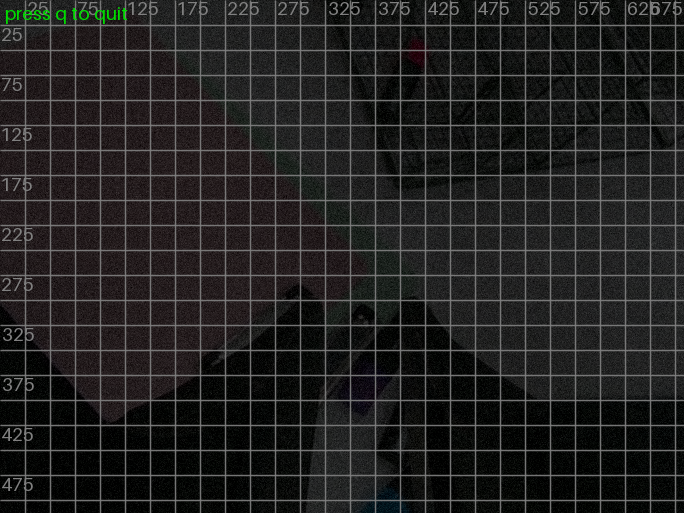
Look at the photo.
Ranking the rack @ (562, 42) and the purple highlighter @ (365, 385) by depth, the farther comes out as the rack.
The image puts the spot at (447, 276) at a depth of 0.48 m.
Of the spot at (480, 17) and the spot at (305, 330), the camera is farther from the spot at (480, 17).
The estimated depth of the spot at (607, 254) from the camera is 0.56 m.
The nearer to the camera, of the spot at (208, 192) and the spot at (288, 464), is the spot at (288, 464).
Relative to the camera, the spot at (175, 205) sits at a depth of 0.42 m.
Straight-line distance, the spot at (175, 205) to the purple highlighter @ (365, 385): 0.19 m.
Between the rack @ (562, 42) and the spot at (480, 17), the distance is 0.12 m.
